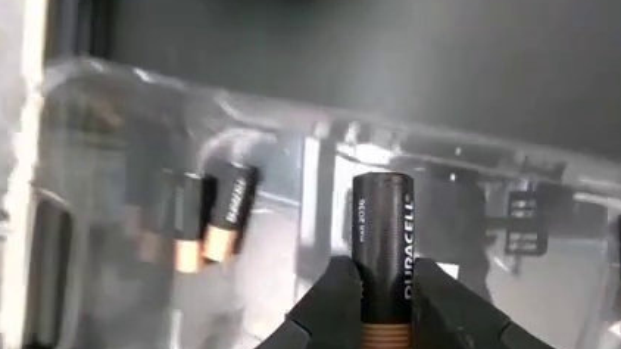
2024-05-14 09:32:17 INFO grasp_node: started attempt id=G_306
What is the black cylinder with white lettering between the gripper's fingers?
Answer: A Duracell battery
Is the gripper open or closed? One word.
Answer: Closed
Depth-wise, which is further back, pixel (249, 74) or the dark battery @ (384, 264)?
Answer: Pixel (249, 74) is more distant.
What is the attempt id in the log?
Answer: G_306
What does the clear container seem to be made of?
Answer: It seems to be made of transparent plastic.
